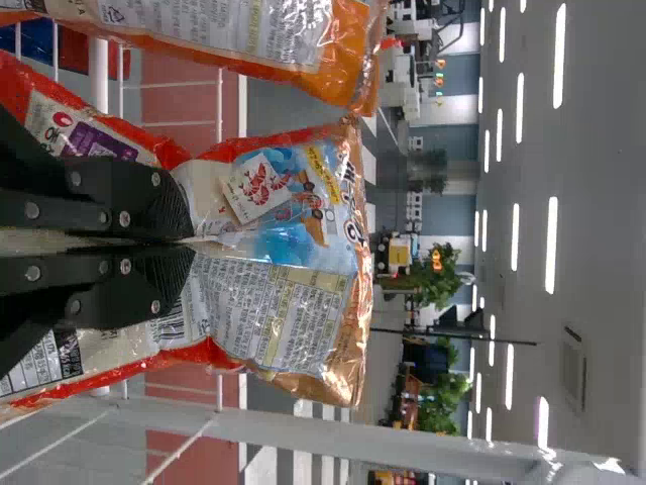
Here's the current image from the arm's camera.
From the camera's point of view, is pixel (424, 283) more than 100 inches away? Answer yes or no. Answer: yes
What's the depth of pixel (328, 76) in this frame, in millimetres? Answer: Roughly 227 millimetres.
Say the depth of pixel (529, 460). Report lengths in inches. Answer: It's about 8.4 inches away.
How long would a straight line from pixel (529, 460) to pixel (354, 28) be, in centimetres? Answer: Close to 25.6 centimetres.
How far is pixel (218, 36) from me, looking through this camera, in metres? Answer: It's 0.207 metres away.
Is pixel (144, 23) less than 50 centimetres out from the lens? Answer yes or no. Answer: yes
